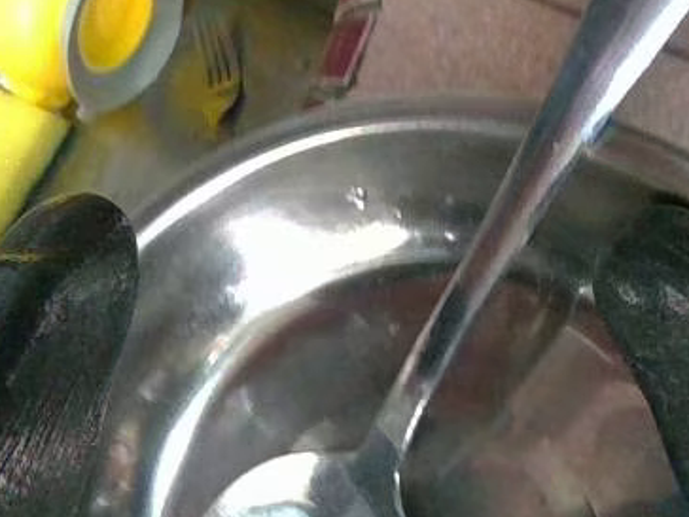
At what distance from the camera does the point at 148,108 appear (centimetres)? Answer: 39 centimetres
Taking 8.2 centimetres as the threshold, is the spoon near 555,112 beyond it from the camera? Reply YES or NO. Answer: YES
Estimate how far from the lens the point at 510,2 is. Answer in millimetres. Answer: 152 millimetres
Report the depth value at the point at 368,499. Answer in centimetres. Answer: 13 centimetres
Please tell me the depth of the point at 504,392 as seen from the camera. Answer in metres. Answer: 0.13 metres
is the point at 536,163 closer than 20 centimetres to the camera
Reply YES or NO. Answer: YES
